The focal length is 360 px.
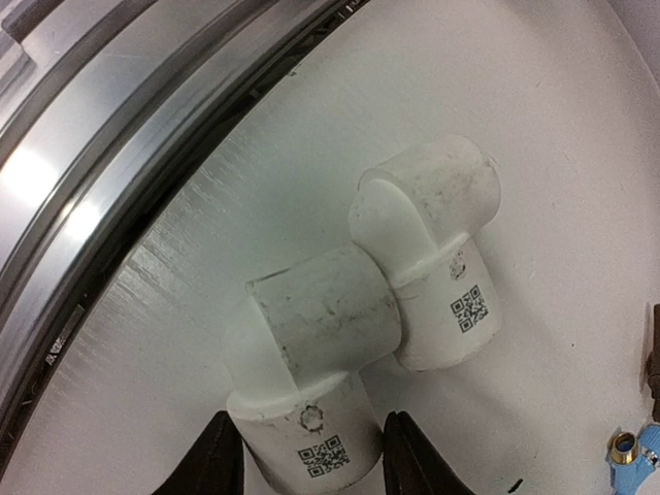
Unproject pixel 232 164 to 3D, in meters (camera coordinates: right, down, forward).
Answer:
(-0.028, -0.026, 0.105)

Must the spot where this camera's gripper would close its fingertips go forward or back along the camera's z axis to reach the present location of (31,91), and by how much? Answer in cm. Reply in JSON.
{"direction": "back", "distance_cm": 1.8}

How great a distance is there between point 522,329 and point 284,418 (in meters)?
0.116

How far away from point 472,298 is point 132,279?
0.098 meters

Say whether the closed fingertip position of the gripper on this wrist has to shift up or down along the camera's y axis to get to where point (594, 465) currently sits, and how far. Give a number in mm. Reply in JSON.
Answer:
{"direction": "down", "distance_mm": 107}

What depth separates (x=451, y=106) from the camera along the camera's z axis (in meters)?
0.129

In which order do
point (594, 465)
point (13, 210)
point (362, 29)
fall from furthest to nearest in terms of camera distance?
point (594, 465) → point (362, 29) → point (13, 210)

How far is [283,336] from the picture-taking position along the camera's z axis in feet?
0.266

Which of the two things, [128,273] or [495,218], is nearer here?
[128,273]

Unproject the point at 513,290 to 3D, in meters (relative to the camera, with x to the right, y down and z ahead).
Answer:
(0.082, 0.018, 0.138)

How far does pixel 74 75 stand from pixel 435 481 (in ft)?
0.467

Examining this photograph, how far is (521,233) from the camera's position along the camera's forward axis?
13.9 cm

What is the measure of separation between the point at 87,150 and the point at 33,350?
0.062 meters

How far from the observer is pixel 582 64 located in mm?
162

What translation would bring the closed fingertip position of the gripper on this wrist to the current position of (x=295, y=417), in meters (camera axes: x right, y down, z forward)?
(-0.009, -0.011, -0.015)

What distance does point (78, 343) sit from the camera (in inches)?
3.56

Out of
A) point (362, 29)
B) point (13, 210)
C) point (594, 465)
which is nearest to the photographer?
point (13, 210)

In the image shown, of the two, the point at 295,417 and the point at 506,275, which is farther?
the point at 506,275

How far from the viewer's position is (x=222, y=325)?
10.4cm

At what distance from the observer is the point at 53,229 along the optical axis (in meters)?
0.081

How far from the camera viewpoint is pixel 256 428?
0.081 m

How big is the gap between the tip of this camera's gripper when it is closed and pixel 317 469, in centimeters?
1.6

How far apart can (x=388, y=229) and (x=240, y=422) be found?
0.205 feet

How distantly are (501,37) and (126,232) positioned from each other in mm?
184

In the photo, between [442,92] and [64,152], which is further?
[442,92]

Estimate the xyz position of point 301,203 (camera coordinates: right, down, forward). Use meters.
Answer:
(-0.007, -0.014, 0.111)

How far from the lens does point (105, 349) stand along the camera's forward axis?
93 millimetres
